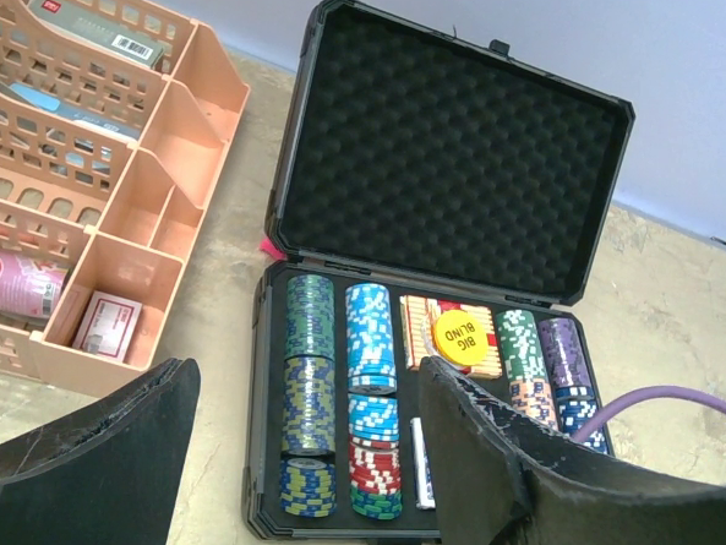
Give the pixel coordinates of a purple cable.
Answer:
[680, 393]

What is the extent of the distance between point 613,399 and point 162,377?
57.9 centimetres

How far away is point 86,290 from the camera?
370 millimetres

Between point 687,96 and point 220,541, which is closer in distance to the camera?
point 220,541

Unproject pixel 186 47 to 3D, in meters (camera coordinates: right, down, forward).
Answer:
(-0.154, -0.196, 0.452)

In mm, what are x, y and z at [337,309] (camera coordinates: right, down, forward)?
(-22, 30, 431)

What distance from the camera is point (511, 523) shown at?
0.241 feet

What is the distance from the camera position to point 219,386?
41.4cm

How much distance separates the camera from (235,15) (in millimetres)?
586

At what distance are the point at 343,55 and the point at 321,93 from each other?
0.116ft

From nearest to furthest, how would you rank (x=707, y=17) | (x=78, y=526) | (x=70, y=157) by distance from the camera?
(x=78, y=526) → (x=70, y=157) → (x=707, y=17)

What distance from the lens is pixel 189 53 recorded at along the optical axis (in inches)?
18.29

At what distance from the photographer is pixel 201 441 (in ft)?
1.277

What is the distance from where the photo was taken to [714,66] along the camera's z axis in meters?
0.620

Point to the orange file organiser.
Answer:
(112, 227)

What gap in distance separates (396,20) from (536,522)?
0.436 meters

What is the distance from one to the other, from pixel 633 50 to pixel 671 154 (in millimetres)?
194

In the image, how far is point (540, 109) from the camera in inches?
19.99
